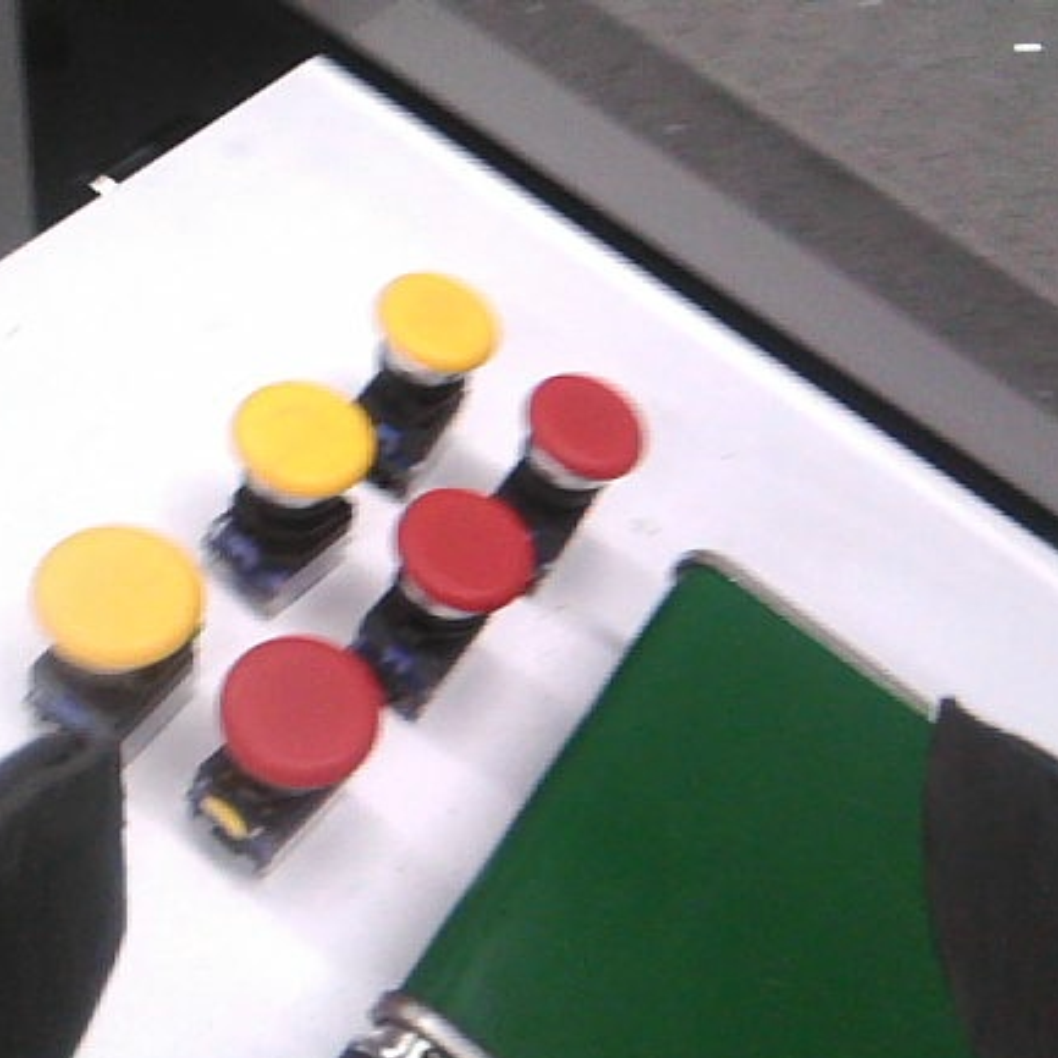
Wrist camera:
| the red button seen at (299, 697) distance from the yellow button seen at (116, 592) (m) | 0.05 |
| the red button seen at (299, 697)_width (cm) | 4 |
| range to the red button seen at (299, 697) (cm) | 28 |
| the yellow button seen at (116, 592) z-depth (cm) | 28 |
